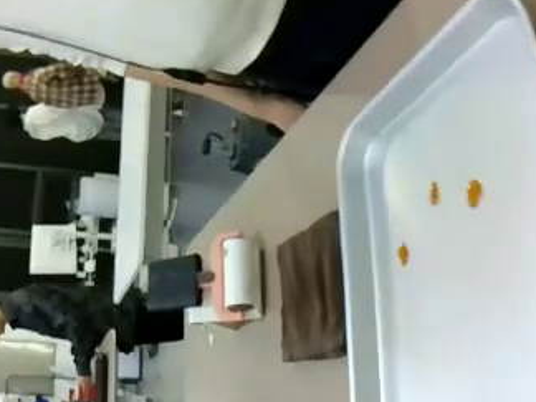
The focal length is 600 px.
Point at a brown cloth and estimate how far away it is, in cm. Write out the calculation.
Pixel: (308, 258)
Edges: (307, 228), (314, 359)
Size in the image = sqrt((314 - 307)^2 + (359 - 228)^2) = 131 px
Physical size ≈ 15.8 cm
Depth = focal length * physical size / size in the image = 600 * 15.8 / 131 = 72.4 cm
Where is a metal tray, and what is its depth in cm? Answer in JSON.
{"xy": [473, 321], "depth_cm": 43.2}
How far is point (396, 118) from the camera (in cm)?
55.7
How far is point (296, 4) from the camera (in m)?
0.69
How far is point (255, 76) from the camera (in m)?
0.81
